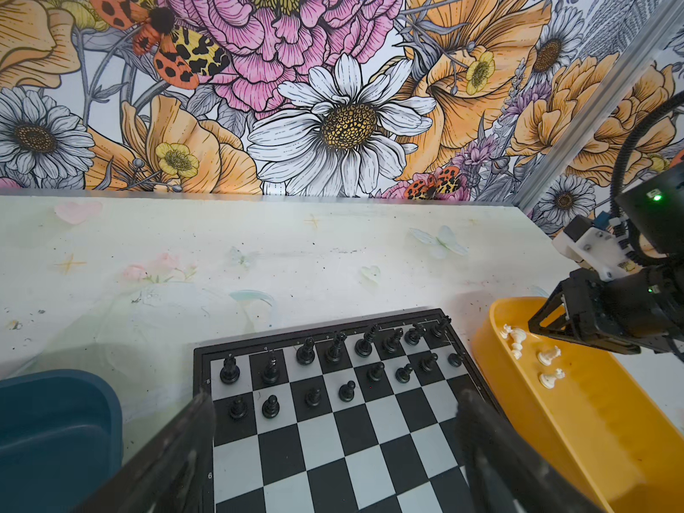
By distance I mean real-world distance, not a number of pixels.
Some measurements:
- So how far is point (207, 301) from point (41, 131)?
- About 31.9 cm, straight-line.
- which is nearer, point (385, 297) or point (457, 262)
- Closer: point (385, 297)
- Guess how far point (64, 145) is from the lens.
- About 39.6 cm.
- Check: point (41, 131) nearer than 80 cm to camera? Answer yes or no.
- Yes.
